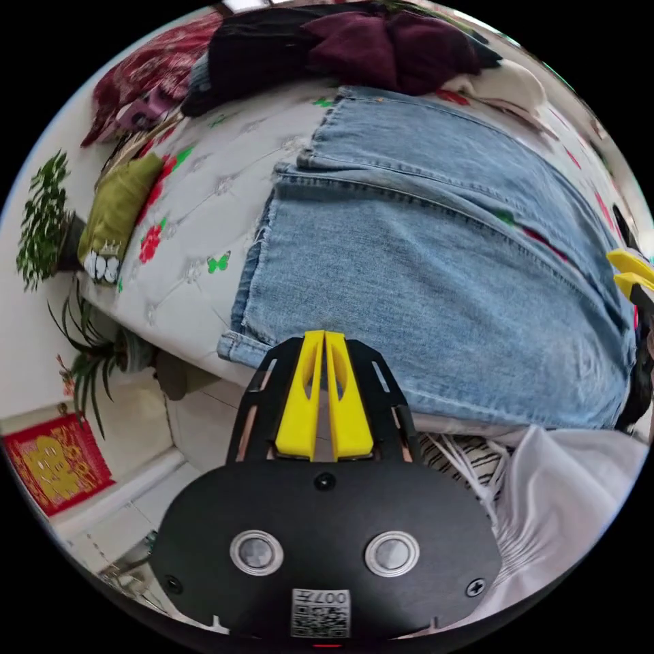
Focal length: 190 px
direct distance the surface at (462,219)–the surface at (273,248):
20 cm.
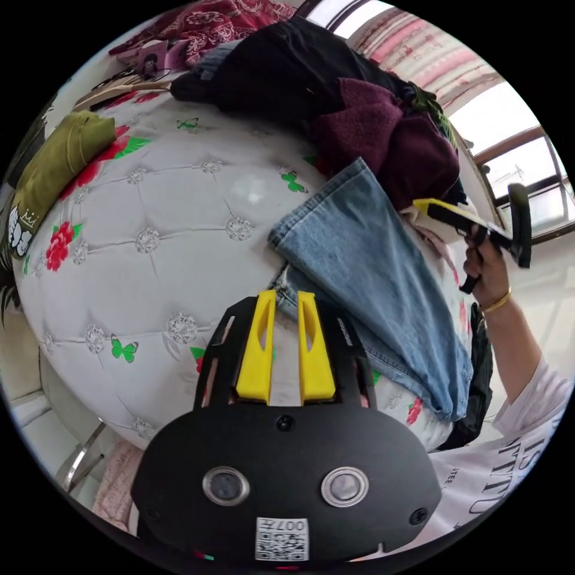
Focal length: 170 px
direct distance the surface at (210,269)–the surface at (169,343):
9 cm.
